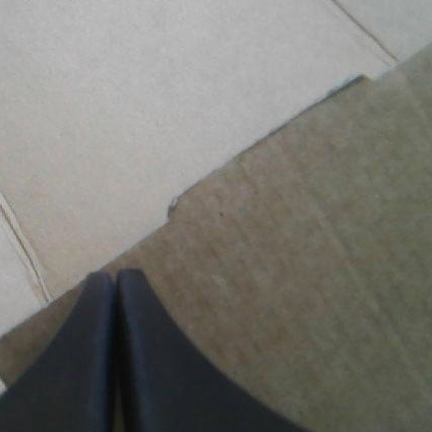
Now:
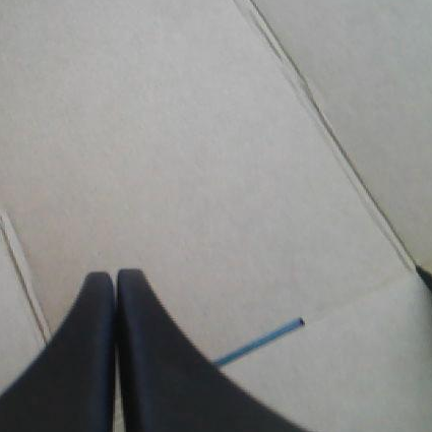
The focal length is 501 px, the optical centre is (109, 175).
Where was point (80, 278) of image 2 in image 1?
[46, 166]
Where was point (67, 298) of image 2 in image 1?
[34, 188]
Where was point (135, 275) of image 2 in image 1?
on the gripper
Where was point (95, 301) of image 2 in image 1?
on the gripper
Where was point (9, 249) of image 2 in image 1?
out of view
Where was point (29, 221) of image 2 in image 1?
out of view
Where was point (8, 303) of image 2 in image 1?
out of view
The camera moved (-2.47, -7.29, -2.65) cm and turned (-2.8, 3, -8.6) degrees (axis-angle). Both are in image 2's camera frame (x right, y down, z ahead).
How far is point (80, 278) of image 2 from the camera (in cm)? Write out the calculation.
In image 1: (46, 166)
Lens distortion: small
Without the rotation = (46, 166) rotated by (2.8, -3, 8.6) degrees = (23, 130)
Shift in y = 130 - 278 = -148 px
Pixels from centre = 130 - 175 = -45 px
Depth = (focal length * move down - pixels from centre * move ahead) / shift = (501 * (-7.29) - (-45) * (-2.65)) / (-148) = (-3652.29 - 119.25) / (-148) = -3771.54 / (-148) = 25.5 cm
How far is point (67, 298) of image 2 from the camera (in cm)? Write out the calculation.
In image 1: (34, 188)
Lens distortion: small
Without the rotation = (34, 188) rotated by (2.8, -3, 8.6) degrees = (8, 150)
Shift in y = 150 - 298 = -148 px
Pixels from centre = 150 - 175 = -25 px
Depth = (focal length * move down - pixels from centre * move ahead) / shift = (501 * (-7.29) - (-25) * (-2.65)) / (-148) = (-3652.29 - 66.25) / (-148) = -3718.54 / (-148) = 25.1 cm
